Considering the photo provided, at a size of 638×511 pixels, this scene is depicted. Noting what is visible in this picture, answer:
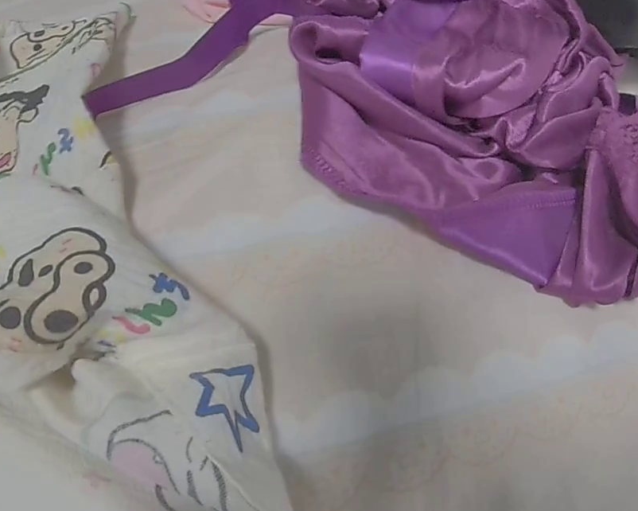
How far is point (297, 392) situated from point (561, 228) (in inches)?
4.70

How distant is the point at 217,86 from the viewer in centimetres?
20.1

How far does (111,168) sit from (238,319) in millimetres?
78

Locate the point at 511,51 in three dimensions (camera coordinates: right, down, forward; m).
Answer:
(0.086, -0.094, 0.175)

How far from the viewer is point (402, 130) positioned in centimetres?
17.5

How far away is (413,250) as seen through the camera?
158 mm

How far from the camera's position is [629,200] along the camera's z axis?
14.0cm

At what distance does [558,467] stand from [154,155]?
0.652 ft

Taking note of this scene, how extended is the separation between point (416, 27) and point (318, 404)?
0.549 feet

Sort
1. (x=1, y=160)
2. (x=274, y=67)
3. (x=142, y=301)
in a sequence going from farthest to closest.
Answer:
1. (x=274, y=67)
2. (x=1, y=160)
3. (x=142, y=301)

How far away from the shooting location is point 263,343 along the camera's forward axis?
132mm

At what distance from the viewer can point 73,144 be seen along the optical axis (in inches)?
5.87

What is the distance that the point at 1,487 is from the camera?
0.265 ft

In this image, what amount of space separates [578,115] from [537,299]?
0.084m

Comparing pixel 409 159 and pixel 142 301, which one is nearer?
pixel 142 301

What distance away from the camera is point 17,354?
9.4 cm

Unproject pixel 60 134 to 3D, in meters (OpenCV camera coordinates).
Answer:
(-0.104, -0.054, 0.152)

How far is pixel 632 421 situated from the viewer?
13.0 cm

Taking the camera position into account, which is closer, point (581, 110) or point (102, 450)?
point (102, 450)

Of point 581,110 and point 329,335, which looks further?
point 581,110

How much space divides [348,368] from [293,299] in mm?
31

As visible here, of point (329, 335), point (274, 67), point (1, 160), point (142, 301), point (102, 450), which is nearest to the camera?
point (102, 450)

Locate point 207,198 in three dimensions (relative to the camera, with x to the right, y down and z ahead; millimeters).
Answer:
(-44, -23, 162)
